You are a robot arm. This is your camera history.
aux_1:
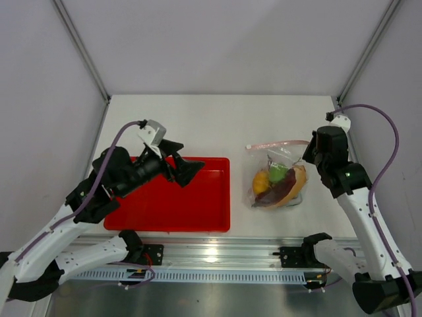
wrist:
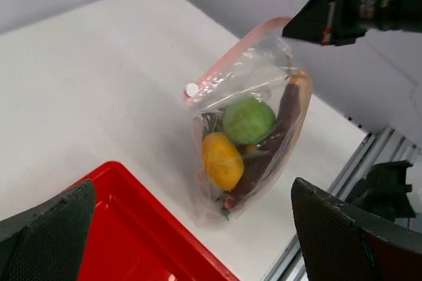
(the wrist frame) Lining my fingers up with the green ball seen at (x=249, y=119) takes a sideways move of 8.0 cm right.
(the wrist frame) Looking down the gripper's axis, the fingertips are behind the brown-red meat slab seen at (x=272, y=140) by 21.1 cm.
